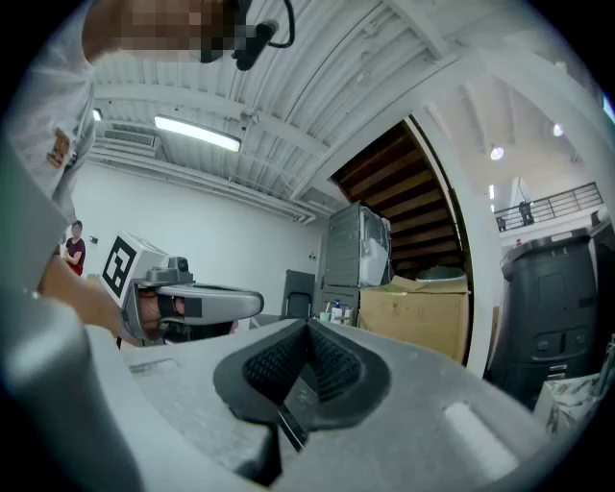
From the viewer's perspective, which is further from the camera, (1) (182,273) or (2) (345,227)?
(2) (345,227)

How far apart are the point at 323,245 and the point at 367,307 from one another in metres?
3.010

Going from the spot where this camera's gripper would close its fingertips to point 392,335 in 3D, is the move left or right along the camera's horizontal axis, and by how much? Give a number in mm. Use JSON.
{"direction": "right", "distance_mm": 401}

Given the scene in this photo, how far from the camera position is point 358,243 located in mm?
1318

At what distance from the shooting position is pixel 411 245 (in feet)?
7.803

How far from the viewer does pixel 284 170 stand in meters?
2.378

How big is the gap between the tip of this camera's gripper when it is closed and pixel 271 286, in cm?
296.5

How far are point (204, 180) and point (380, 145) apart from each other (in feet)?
9.668

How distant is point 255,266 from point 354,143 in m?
2.633

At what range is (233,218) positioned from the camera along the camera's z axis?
2717mm

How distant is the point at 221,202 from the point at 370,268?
292.4 centimetres

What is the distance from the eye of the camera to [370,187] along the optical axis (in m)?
2.040

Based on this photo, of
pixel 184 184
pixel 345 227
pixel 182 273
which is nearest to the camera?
pixel 182 273

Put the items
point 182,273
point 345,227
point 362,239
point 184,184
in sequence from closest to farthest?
point 182,273
point 362,239
point 345,227
point 184,184

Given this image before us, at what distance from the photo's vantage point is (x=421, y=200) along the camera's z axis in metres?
1.689

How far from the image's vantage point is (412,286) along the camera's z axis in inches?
38.07

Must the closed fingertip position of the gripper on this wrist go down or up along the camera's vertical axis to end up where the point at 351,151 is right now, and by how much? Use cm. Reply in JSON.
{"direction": "up", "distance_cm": 120.9}

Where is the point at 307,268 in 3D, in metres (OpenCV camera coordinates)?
(-0.040, 0.605, 3.426)

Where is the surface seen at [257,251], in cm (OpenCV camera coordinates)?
(-106.9, 16.3, 284.6)

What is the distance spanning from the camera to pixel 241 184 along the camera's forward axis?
281.6 cm

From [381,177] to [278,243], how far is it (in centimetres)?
234.2

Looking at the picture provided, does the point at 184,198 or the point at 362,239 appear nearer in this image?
the point at 362,239

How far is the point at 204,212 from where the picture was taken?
2.417 m

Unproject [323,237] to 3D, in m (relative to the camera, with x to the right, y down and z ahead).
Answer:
(0.362, -0.144, 3.812)

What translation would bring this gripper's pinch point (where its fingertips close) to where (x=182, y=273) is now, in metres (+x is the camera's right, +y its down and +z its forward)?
(-0.155, -0.015, 0.041)

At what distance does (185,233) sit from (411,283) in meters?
3.335

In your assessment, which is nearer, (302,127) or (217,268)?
(302,127)
